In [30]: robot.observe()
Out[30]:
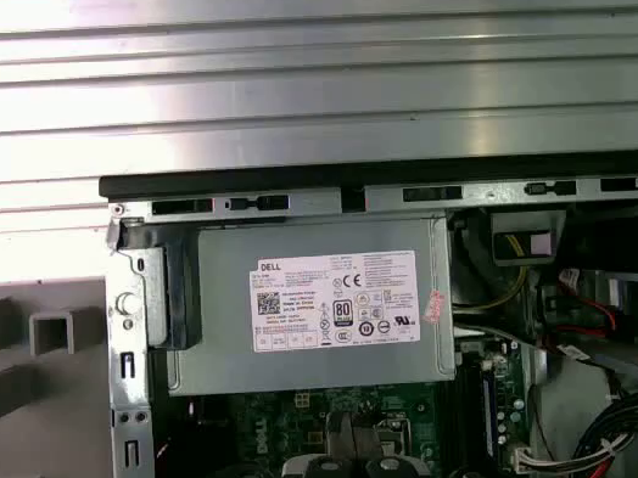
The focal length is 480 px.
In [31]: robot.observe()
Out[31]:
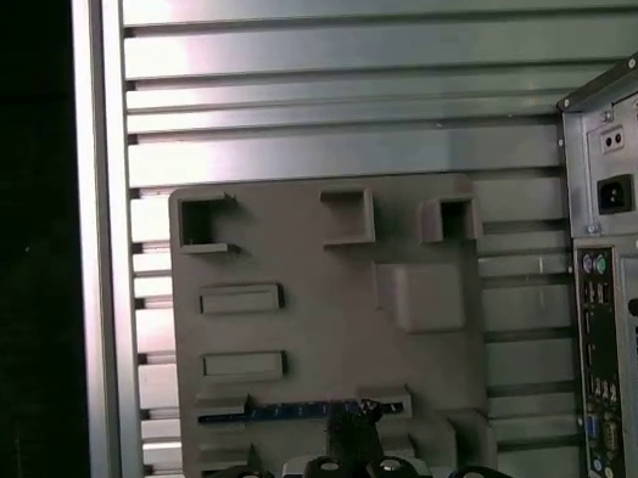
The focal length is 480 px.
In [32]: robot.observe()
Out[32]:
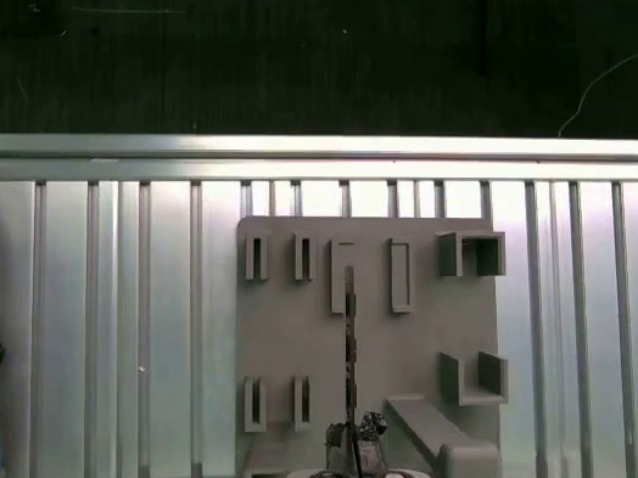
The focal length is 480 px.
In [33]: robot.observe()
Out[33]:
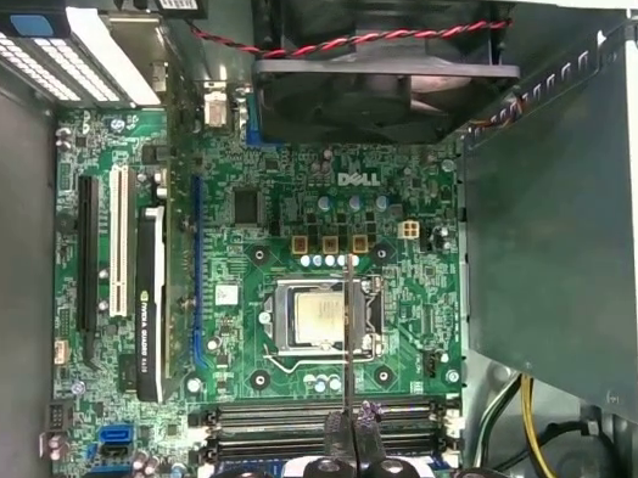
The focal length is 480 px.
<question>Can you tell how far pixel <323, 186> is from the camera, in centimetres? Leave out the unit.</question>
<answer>30.0</answer>
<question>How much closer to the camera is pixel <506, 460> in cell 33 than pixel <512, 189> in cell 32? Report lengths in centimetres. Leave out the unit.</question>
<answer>9.7</answer>
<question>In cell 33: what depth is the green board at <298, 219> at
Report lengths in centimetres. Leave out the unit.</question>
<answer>29.7</answer>
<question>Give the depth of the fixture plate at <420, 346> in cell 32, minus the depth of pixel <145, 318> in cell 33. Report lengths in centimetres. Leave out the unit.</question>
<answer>16.5</answer>
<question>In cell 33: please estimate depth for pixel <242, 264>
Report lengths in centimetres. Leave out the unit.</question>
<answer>29.3</answer>
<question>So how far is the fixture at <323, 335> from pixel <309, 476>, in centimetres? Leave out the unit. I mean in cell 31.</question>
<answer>23.6</answer>
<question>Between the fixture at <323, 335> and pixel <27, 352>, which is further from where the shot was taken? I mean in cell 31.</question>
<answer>pixel <27, 352></answer>
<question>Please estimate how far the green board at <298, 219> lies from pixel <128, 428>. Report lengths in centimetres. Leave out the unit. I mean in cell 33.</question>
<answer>15.7</answer>
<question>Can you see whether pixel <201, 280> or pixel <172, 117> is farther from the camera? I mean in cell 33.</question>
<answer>pixel <201, 280></answer>
